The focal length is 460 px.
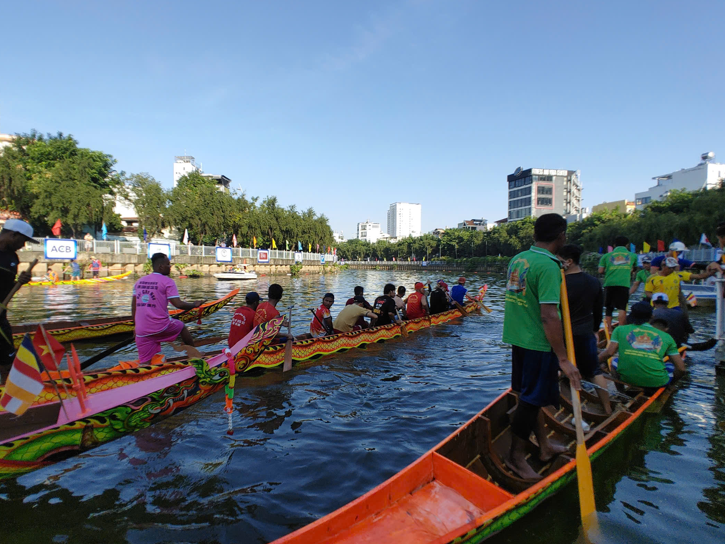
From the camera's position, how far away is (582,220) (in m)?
65.2

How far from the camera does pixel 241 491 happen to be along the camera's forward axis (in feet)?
14.7

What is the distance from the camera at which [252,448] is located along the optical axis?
18.0 ft

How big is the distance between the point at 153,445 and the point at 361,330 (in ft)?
19.3

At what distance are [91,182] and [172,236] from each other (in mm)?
10067

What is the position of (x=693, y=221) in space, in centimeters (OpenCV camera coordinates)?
(2380, -360, 3454)

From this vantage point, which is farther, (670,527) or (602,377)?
(602,377)

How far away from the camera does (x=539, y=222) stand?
163 inches

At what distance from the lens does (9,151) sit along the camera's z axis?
36.0 m

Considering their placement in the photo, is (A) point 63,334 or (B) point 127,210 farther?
(B) point 127,210

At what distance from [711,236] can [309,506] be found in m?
39.2

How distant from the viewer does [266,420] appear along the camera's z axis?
640 centimetres

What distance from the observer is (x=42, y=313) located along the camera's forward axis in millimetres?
15348

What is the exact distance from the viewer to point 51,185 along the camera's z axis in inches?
1444

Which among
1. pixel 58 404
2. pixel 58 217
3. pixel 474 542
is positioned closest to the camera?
pixel 474 542

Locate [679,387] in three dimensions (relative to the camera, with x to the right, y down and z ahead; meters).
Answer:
(5.49, 2.02, 8.23)

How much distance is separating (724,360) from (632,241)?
39552 mm

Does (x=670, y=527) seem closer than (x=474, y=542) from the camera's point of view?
No

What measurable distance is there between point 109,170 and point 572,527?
56303 mm

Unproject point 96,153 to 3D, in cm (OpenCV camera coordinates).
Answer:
(-2878, -1274, 4850)

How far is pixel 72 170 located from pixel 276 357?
41.0 metres

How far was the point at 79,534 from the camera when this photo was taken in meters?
3.72

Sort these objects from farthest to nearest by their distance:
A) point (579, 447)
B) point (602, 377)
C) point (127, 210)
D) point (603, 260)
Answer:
point (127, 210) → point (603, 260) → point (602, 377) → point (579, 447)
